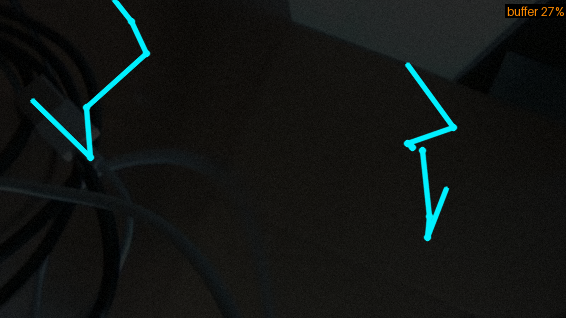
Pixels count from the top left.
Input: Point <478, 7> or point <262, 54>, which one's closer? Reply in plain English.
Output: Looks like point <478, 7>.
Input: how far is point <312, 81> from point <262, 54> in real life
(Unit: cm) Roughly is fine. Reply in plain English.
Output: Looks like 14 cm.
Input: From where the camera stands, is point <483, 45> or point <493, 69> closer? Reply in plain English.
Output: Point <483, 45>, I think.
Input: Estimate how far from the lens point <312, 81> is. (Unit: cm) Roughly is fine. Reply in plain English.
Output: Close to 99 cm.
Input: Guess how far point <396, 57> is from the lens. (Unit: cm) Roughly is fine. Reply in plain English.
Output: Somewhere near 97 cm.
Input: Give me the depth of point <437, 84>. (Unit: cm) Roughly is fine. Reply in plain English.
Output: 96 cm, roughly.
